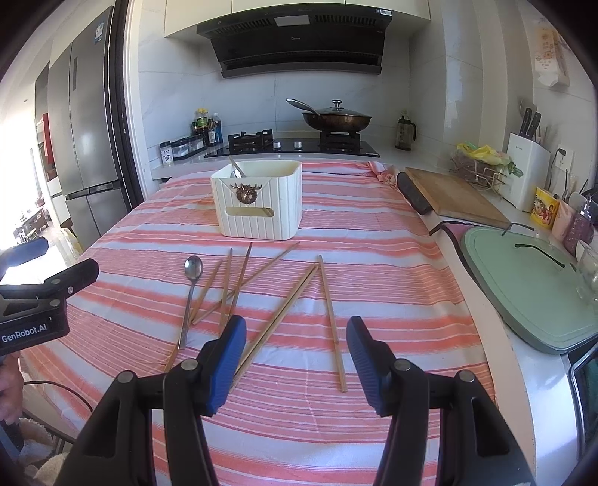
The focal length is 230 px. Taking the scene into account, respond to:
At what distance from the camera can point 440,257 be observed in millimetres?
364

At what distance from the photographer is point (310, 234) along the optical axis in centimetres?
44.7

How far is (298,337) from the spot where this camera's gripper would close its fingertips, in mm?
147

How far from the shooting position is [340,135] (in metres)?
0.920

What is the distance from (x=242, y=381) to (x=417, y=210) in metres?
0.492

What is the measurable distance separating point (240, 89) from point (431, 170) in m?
1.142

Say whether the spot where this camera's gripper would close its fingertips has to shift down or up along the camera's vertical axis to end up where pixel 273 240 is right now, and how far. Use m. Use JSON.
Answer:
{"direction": "up", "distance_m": 0.072}

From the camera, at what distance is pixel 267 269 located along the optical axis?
367 mm

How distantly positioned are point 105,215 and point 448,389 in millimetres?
1521

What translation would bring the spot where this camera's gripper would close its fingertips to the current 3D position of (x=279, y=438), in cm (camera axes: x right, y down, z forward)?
(-1.6, 13.0, 3.6)

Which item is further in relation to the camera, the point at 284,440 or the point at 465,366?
the point at 465,366

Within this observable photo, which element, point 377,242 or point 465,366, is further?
point 377,242

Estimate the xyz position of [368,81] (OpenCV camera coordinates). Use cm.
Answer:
(41.3, -99.4, 95.9)

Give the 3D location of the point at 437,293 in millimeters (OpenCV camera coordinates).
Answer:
(217, 53, 298)

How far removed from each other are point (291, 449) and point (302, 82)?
4.807 ft

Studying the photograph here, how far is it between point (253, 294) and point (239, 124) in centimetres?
128.6

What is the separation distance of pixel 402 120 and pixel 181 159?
115.1cm

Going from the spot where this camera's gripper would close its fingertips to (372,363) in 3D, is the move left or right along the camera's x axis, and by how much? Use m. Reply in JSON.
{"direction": "right", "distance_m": 0.029}

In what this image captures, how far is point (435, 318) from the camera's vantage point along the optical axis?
0.871 feet

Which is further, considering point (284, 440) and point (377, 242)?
point (377, 242)

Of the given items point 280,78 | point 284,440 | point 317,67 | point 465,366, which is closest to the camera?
point 284,440

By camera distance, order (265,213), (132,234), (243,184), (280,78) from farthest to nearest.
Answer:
1. (280,78)
2. (132,234)
3. (265,213)
4. (243,184)

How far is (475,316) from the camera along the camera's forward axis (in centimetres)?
23.7

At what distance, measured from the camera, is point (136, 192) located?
2.809 ft

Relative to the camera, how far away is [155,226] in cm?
50.6

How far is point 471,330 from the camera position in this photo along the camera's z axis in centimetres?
23.1

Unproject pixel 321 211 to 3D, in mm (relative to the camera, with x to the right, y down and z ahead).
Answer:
(61, -109, 523)
